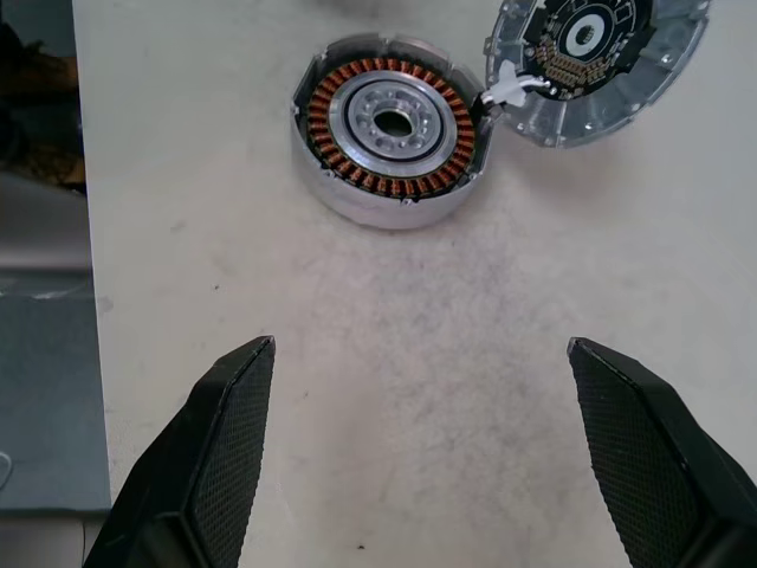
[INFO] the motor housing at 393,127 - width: 87 millimetres
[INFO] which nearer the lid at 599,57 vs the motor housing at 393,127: The lid
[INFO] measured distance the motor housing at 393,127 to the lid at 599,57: 85 millimetres
